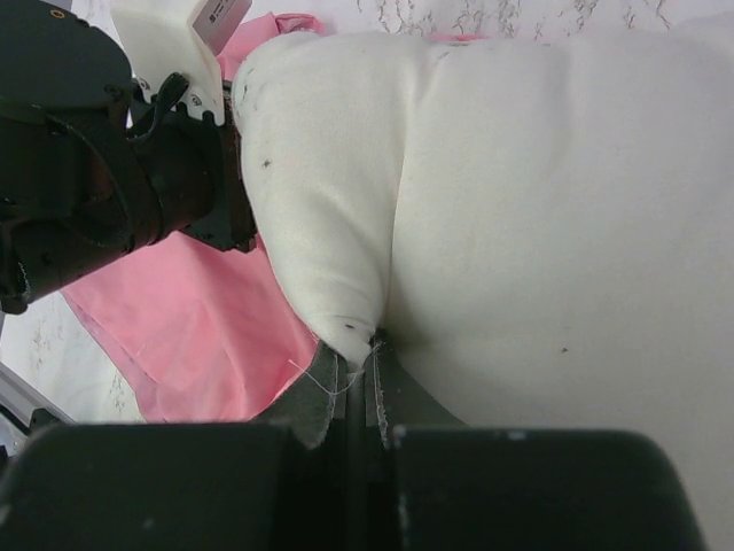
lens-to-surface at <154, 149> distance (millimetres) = 228
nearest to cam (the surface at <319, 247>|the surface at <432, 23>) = surface at <319, 247>
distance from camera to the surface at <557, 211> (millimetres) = 143
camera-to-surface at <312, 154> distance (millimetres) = 131
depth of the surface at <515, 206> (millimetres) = 142
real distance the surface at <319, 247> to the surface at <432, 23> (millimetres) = 313
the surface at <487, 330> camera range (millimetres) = 142
